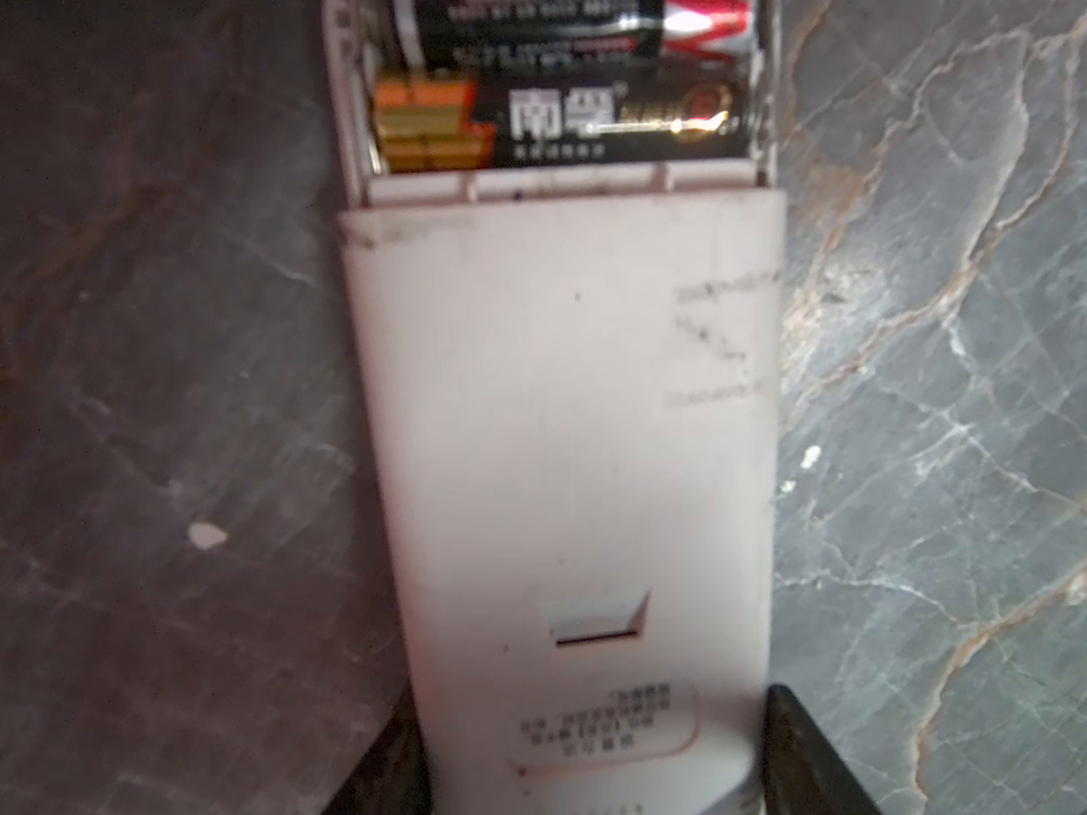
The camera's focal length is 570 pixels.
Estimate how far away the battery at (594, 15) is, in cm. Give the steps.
True size ≈ 4.1 cm
Edge pixels: (393, 15), (756, 15)
Size in the image = 756 - 393 = 363 px
Depth = focal length * true size / size in the image = 570 * 4.1 / 363 = 6.4 cm
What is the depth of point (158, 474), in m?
0.081
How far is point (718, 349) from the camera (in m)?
0.072
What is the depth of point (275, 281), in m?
0.077
